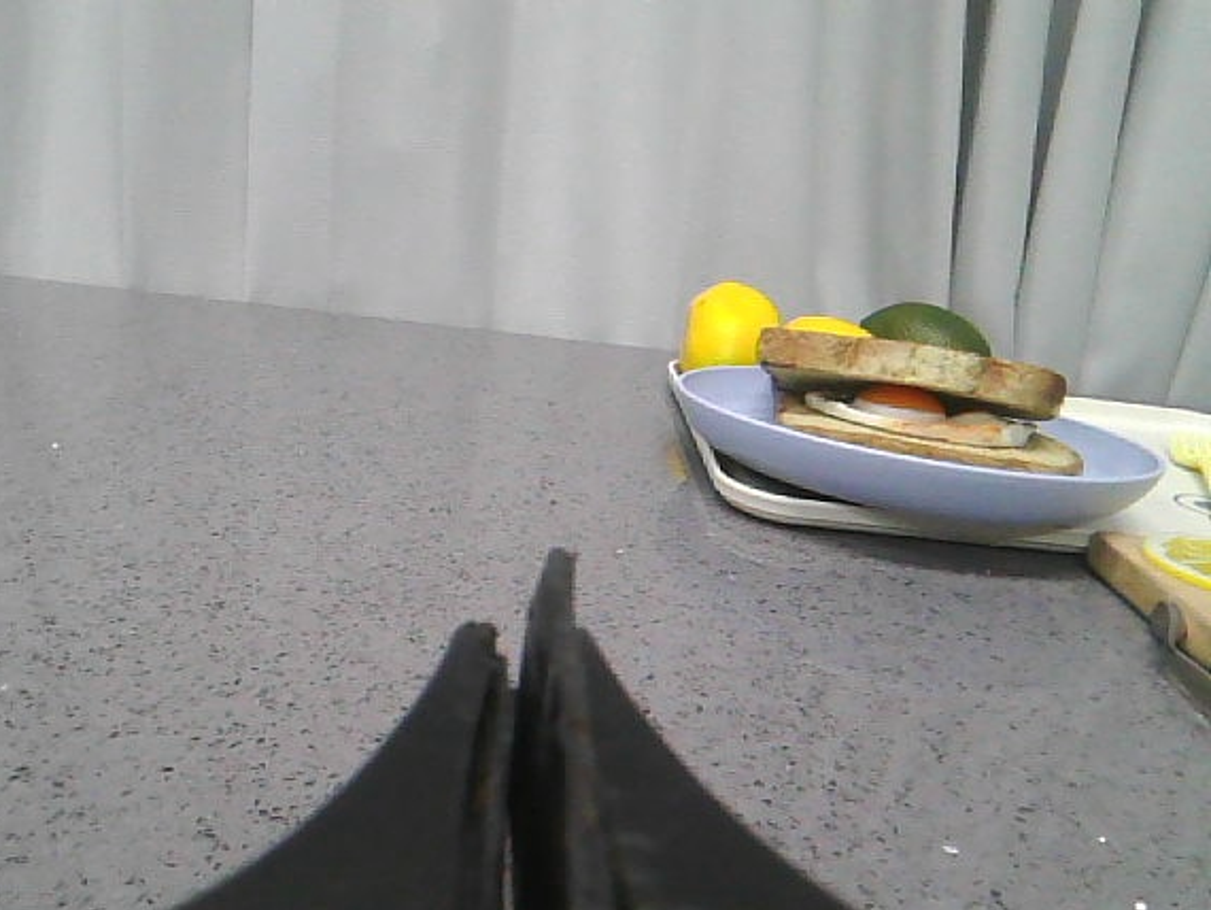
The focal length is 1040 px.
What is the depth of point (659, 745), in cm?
9.2
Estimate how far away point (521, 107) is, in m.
0.730
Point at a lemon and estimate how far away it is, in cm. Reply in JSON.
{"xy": [731, 313], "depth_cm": 63.8}
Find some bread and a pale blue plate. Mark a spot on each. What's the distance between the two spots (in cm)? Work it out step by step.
Bread: at (802, 360), depth ~ 50.1 cm
Pale blue plate: at (793, 462), depth ~ 44.1 cm
Difference across the image ~ 5.3 cm
Depth difference = 50.1 - 44.1 = 6.0 cm
Distance = sqrt(difference across the image**2 + depth difference**2) = sqrt(5.3**2 + 6.0**2) = 8.0 cm
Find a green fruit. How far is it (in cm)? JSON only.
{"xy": [910, 319], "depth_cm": 65.4}
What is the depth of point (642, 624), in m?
0.360
